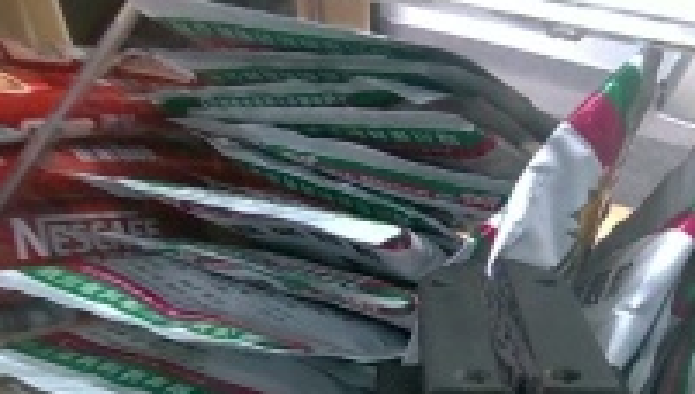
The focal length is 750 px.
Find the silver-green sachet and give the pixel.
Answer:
(592, 160)

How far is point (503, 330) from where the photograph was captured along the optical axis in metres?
0.087

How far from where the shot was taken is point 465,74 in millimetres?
136

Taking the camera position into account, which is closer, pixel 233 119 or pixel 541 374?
pixel 541 374

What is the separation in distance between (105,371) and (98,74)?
0.060 m

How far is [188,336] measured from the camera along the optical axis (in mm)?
127

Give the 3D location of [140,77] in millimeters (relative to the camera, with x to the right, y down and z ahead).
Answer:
(-43, -25, 167)

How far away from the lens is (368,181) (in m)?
0.153

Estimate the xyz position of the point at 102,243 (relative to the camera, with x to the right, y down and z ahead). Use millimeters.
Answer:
(-49, 10, 157)

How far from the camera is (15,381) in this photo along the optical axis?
12.8 cm

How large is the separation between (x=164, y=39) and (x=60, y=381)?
2.91 inches

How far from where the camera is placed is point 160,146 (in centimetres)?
17.1

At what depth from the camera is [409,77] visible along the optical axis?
0.454 feet

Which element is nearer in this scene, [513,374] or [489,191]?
[513,374]

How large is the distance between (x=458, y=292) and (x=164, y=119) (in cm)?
9.2

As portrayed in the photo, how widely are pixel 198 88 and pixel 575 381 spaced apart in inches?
4.27

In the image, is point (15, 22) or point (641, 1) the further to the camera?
point (15, 22)

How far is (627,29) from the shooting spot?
0.364 ft
